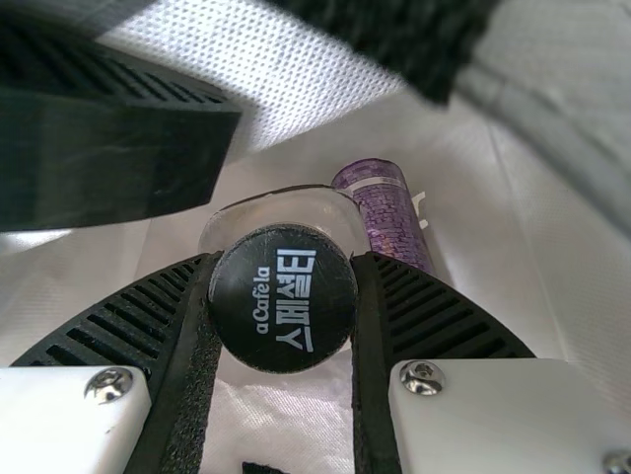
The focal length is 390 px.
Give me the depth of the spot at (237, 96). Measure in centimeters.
7.9 centimeters
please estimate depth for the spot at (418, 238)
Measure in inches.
9.2 inches
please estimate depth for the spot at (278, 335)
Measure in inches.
3.8 inches
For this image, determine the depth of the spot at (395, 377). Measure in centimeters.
6.4 centimeters
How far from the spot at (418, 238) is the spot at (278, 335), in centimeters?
15.6 centimeters
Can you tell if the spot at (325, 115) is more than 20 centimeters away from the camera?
no
